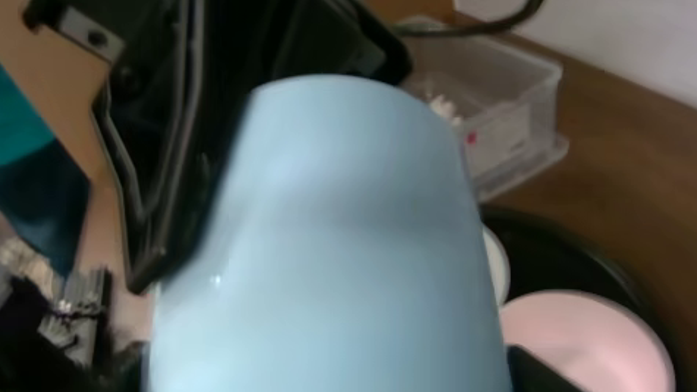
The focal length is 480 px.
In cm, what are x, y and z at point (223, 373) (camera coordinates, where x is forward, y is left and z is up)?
(6.8, 1.8, -2.6)

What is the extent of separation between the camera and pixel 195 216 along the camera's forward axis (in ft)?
0.277

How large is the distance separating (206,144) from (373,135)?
0.103 ft

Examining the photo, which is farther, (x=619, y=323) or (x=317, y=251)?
(x=619, y=323)

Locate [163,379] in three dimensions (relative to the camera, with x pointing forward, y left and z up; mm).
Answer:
(74, 30, -29)

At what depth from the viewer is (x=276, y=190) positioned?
3.22 inches

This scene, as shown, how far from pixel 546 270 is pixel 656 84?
32.8cm

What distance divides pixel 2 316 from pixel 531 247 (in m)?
0.484

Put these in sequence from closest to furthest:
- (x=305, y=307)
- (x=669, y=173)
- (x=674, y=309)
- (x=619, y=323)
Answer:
(x=305, y=307)
(x=619, y=323)
(x=674, y=309)
(x=669, y=173)

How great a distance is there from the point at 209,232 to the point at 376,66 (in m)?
0.084

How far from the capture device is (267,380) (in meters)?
0.066

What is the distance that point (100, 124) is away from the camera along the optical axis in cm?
12.7

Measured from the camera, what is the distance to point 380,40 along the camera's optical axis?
144 millimetres

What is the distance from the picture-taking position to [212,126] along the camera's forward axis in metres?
0.090

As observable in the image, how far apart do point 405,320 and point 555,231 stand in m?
0.440

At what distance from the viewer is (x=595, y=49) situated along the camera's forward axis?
0.681 meters

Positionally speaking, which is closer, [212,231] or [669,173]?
[212,231]

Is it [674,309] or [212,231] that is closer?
[212,231]

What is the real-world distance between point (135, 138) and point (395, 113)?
6.7 centimetres

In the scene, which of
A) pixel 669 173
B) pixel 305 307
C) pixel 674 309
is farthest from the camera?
pixel 669 173

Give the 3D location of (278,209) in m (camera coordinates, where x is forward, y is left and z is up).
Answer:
(0.080, 0.012, -0.002)

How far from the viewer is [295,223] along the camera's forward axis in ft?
0.258

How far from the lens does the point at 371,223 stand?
80mm
